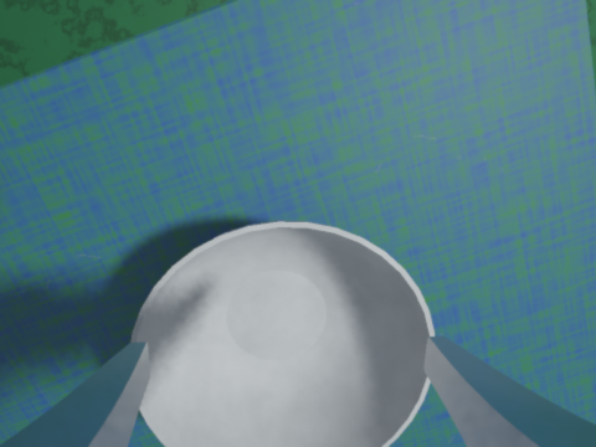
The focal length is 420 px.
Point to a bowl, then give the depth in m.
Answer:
(284, 342), 0.309 m

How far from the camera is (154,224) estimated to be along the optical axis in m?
0.28

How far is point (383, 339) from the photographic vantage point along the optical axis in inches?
11.40

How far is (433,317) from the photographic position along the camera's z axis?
0.32 m

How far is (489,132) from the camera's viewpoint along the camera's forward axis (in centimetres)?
28.8

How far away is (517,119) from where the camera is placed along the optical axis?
0.29 metres

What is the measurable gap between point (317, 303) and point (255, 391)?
0.08 meters

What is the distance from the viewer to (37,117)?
24.7 cm

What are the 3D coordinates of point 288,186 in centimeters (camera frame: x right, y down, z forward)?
(-0.7, -2.5, 28.0)

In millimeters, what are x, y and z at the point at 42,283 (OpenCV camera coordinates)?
(-177, 42, 277)

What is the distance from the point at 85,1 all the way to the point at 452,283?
0.81m

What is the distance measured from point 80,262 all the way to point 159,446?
163 mm

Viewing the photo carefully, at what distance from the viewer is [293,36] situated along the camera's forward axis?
0.25 m

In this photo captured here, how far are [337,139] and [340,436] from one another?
20.0cm

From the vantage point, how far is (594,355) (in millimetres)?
351
